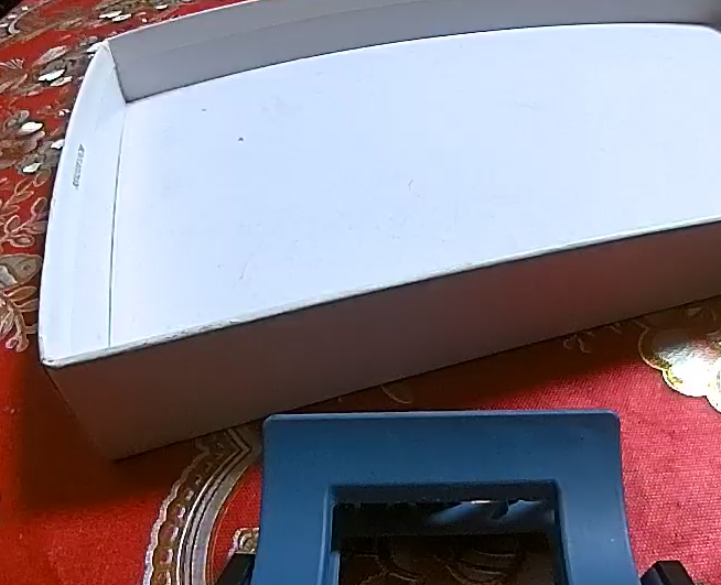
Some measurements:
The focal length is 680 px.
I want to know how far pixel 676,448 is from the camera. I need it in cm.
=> 13.6 centimeters
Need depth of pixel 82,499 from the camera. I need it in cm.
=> 14.2 centimeters
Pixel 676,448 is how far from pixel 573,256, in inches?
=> 1.9 inches
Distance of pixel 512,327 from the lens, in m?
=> 0.151 meters
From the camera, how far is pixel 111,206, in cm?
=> 22.9 centimeters
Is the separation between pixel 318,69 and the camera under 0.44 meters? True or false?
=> true
